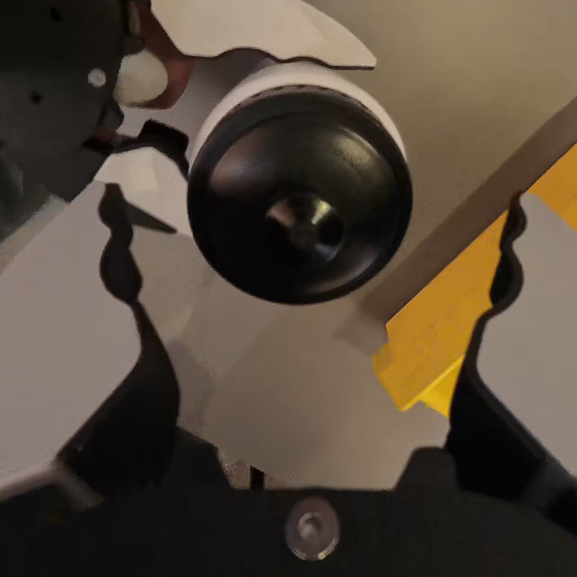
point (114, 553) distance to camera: 53 mm.
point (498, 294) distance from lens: 99 mm.
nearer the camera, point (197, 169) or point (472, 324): Point (197, 169).
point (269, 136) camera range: 126 mm.
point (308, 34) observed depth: 160 mm.
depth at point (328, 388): 439 mm.
